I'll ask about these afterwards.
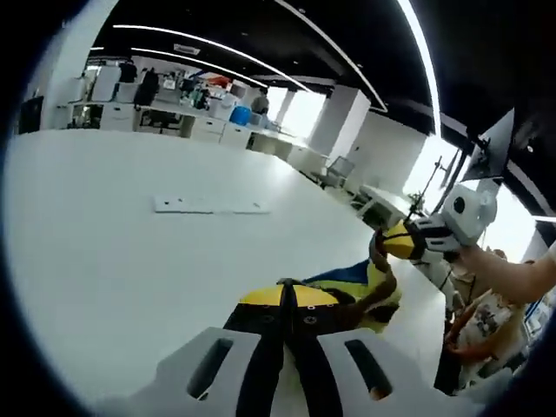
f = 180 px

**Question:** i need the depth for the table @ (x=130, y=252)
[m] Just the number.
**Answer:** 0.2

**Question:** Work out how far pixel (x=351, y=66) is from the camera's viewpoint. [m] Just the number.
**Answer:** 2.8

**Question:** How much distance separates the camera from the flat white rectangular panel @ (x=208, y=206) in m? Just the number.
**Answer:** 0.4

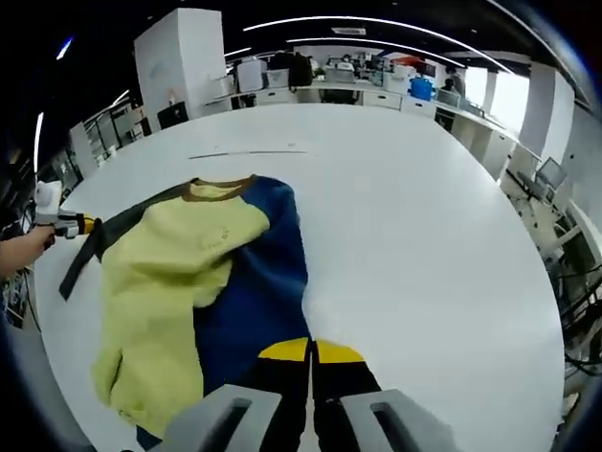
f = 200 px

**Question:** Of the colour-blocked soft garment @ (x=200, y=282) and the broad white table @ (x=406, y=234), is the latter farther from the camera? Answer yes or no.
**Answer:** yes

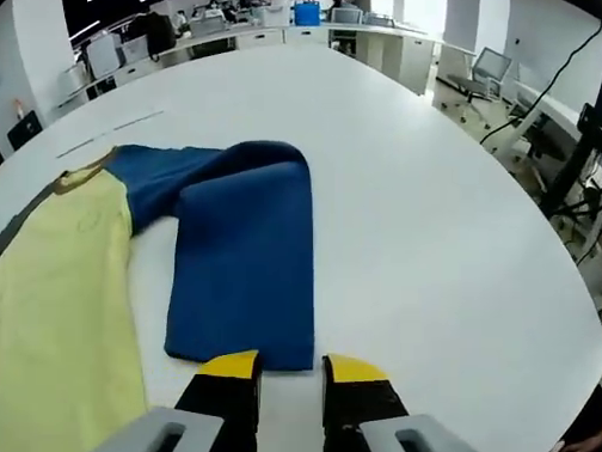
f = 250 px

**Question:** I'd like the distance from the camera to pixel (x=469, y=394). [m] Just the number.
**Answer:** 0.1

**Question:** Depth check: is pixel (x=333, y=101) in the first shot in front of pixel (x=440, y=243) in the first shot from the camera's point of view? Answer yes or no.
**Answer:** no

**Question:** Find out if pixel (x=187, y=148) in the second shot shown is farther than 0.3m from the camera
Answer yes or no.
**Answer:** yes

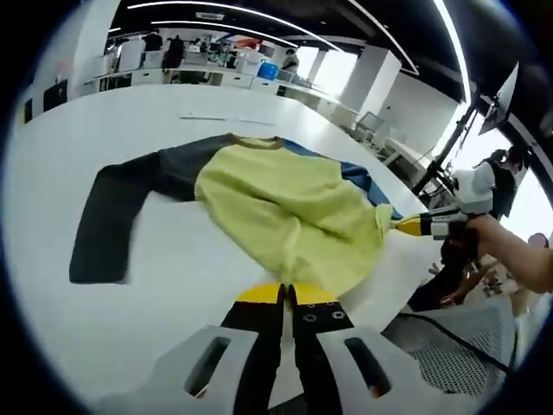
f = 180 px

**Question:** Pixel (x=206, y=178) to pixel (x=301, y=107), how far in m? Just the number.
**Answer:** 0.9

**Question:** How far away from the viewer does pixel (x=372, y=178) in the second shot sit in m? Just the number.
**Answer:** 0.3

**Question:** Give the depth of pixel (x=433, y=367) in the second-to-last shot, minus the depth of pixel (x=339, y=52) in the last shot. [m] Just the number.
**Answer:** -4.2

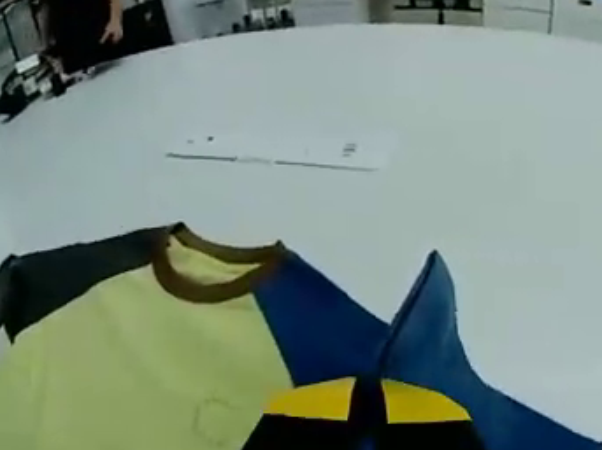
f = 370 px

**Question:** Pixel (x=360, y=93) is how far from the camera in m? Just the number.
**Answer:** 0.5

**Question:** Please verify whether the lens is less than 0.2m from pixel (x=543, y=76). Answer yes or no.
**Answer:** no

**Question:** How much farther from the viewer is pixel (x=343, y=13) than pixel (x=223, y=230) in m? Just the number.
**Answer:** 1.6

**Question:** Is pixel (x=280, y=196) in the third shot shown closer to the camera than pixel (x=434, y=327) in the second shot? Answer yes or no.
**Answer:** no

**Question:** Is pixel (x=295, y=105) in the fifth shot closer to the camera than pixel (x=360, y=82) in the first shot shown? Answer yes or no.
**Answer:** yes

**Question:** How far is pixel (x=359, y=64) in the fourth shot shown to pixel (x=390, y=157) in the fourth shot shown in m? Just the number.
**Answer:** 3.3

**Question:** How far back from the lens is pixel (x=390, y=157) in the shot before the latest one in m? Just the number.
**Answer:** 1.9

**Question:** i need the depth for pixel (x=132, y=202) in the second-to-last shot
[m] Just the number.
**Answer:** 0.2

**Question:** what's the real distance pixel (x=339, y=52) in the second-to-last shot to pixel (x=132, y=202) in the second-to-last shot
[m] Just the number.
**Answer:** 6.8

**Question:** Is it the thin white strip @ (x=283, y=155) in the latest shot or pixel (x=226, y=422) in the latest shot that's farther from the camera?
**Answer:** thin white strip @ (x=283, y=155) in the latest shot

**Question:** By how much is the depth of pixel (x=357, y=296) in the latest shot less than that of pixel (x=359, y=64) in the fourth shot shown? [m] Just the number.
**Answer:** 3.0

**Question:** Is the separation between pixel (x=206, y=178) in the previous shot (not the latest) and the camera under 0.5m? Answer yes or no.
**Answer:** yes

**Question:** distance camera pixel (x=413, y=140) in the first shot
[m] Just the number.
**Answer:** 3.9

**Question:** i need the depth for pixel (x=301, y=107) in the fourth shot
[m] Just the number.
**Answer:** 1.0

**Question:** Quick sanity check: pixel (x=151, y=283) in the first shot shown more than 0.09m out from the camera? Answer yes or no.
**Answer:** yes

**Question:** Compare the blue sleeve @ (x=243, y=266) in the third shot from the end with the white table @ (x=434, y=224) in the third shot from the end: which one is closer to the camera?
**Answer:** blue sleeve

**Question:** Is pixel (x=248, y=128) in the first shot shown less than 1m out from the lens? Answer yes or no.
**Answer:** no

